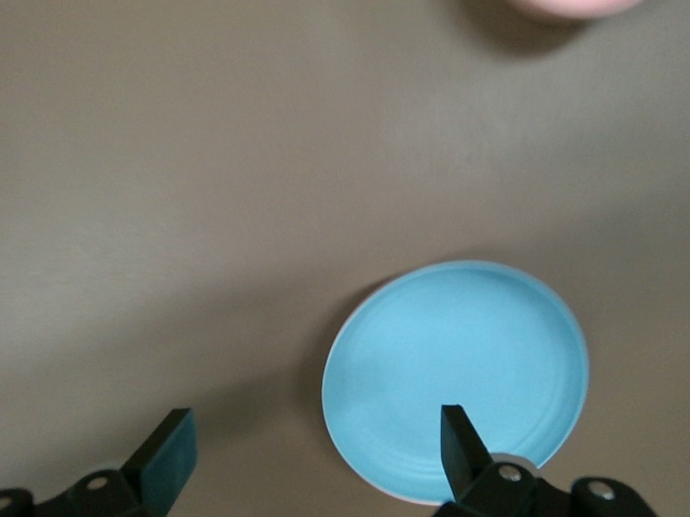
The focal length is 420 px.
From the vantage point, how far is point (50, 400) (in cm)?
35.9

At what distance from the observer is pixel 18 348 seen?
35.4cm

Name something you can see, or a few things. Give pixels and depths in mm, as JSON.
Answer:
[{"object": "blue plate", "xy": [457, 377], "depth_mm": 339}]

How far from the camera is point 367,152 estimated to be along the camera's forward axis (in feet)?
1.092

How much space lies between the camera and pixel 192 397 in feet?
1.171

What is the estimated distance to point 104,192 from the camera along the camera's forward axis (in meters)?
0.335

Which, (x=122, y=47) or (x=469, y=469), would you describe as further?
(x=122, y=47)

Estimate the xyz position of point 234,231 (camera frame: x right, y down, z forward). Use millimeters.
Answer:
(-93, -24, 342)

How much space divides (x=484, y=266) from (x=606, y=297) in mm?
116

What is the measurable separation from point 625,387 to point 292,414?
286 mm

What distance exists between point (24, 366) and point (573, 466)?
19.11 inches

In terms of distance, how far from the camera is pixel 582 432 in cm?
36.0

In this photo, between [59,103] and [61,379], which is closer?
[59,103]

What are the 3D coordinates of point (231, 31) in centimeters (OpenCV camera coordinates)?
(-9.1, -17.8, 32.3)

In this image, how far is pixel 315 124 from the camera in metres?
0.331

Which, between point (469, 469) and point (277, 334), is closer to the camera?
point (469, 469)

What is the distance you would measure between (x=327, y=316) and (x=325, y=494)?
162 mm

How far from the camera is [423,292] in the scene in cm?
32.8
